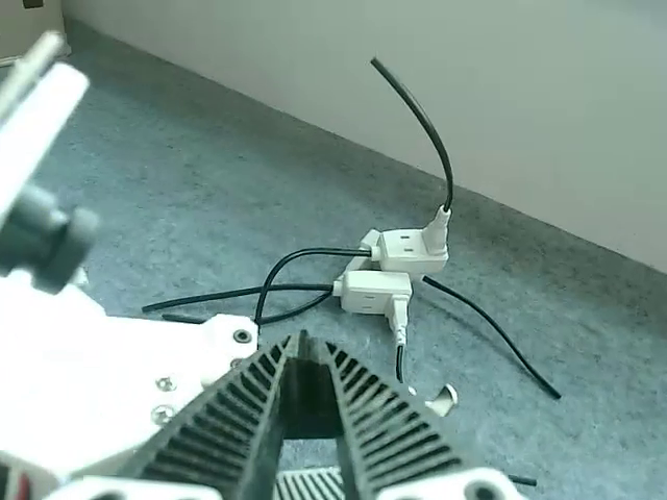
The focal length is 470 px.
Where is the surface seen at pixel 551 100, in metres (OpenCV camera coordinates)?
(0.189, -0.139, 0.440)

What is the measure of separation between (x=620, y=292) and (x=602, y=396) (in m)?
0.140

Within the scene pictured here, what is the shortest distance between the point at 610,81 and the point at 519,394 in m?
0.280

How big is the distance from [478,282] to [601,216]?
0.547ft

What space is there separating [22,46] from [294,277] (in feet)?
1.455

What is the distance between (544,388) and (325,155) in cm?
32.0

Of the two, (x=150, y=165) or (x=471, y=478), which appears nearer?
(x=471, y=478)

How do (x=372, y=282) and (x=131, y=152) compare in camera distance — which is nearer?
(x=372, y=282)

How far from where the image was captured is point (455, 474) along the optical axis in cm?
7.6

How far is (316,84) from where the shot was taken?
21.04 inches

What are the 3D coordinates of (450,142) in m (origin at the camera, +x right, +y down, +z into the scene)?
(0.110, -0.116, 0.506)

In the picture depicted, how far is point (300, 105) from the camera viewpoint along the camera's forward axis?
55.8 cm

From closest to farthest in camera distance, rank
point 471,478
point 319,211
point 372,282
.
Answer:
point 471,478 < point 372,282 < point 319,211

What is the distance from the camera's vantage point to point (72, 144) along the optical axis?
0.443m

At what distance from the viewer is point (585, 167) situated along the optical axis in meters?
0.462

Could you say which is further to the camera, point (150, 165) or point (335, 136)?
point (335, 136)

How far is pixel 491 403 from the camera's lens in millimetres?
334

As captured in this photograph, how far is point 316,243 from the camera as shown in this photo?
1.371ft

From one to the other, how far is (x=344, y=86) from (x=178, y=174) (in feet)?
0.670

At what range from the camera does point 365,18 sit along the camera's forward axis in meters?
0.470

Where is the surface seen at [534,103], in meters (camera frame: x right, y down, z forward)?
(0.176, -0.139, 0.449)

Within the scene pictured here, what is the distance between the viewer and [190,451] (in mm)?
83

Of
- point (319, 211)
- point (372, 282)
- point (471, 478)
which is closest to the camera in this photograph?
point (471, 478)
